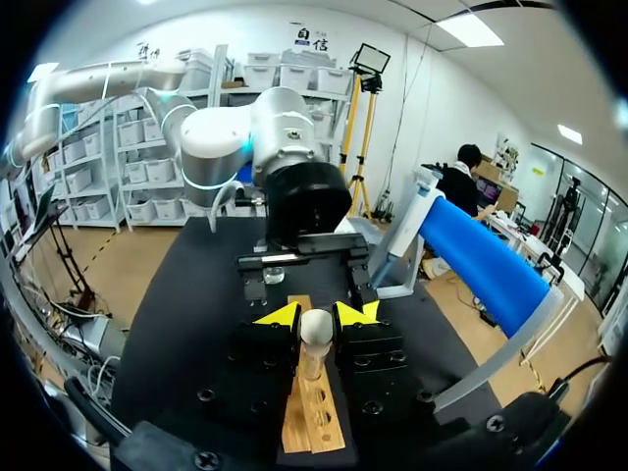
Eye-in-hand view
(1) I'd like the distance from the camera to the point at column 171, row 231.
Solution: 1817 mm
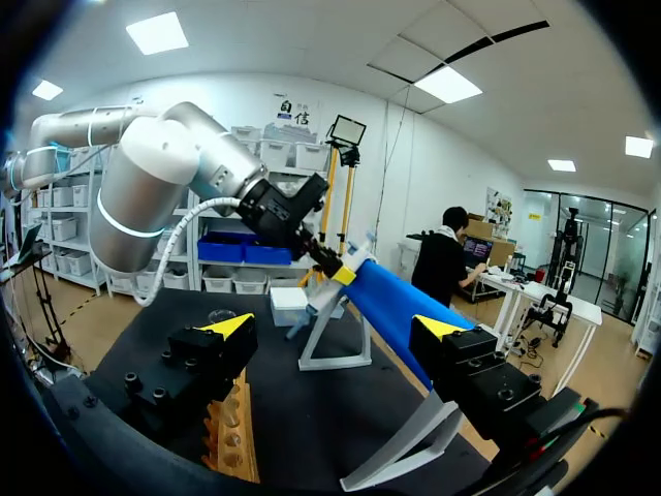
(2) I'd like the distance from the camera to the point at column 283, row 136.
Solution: 2141 mm
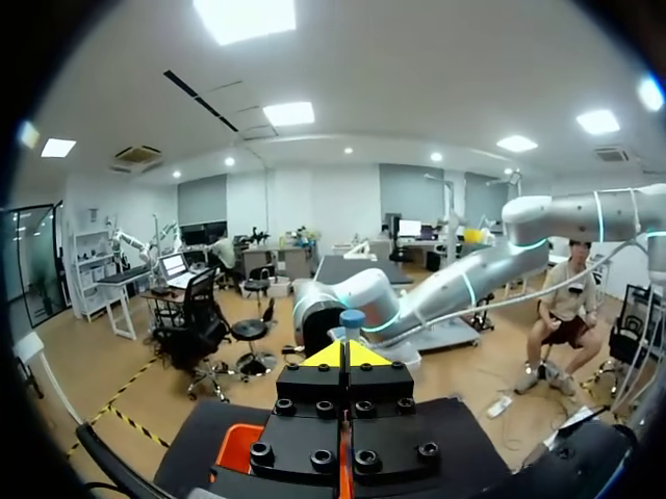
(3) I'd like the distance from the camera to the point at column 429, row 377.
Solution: 1485 mm
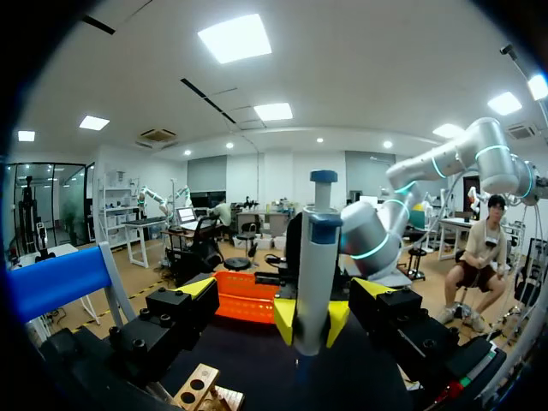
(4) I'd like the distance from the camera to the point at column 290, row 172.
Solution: 5135 mm
